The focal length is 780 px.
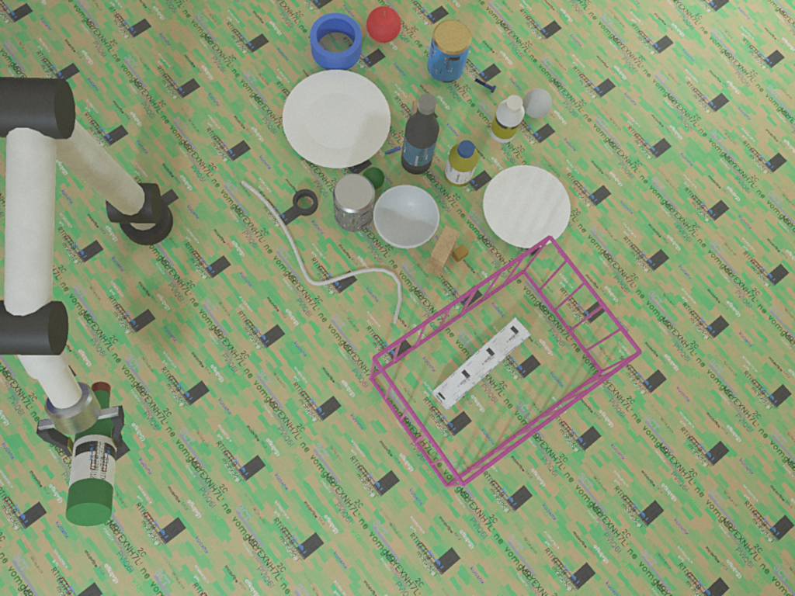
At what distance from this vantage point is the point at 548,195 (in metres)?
1.501

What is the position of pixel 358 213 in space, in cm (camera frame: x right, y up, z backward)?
(-6.9, 14.8, -137.1)

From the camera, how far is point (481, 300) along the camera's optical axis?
1.436 metres

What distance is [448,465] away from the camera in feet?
3.830

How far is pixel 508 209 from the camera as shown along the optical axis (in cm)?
149.2

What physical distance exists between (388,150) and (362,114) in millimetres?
93

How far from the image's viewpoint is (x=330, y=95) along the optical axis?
1.531 metres

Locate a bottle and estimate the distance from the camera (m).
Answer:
(420, 136), 1.358 m

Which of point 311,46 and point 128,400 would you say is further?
point 311,46

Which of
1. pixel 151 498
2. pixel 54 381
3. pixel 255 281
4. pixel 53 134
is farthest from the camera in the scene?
pixel 255 281

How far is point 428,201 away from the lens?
1.456 metres

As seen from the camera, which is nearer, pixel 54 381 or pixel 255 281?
pixel 54 381

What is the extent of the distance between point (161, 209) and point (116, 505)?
52.4 cm

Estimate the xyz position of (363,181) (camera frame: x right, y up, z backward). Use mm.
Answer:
(-60, 206, -1376)

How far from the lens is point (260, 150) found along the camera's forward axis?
4.912 ft

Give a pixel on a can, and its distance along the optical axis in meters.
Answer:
(449, 50), 1.450 meters

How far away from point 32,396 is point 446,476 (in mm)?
734

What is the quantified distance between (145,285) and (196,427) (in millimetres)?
277

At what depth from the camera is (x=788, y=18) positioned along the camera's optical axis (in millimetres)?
1641
